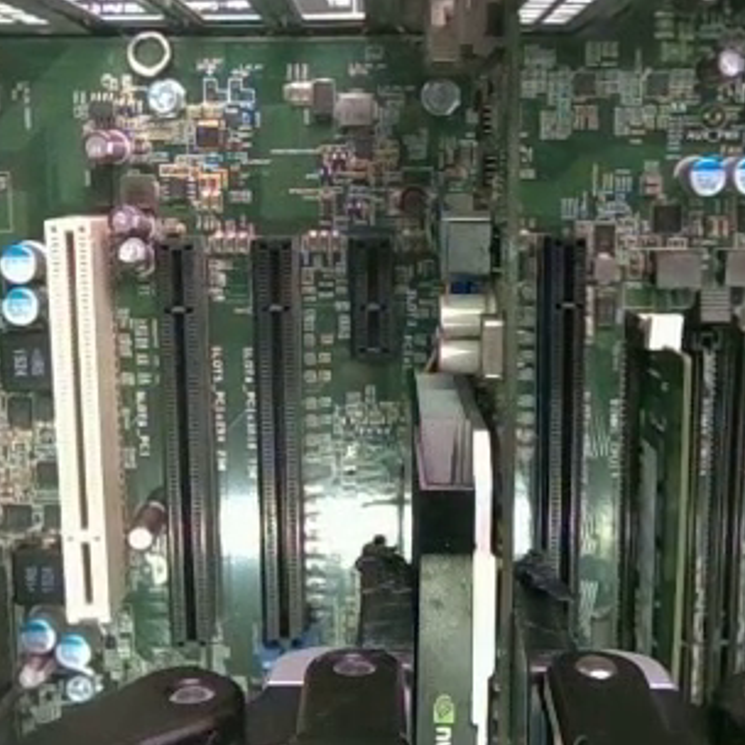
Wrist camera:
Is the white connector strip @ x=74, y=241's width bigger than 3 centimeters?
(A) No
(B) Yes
A
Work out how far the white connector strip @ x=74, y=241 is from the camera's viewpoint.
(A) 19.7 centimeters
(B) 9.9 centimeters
A
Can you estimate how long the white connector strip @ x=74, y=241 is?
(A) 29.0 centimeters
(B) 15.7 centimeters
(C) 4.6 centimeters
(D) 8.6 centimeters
D
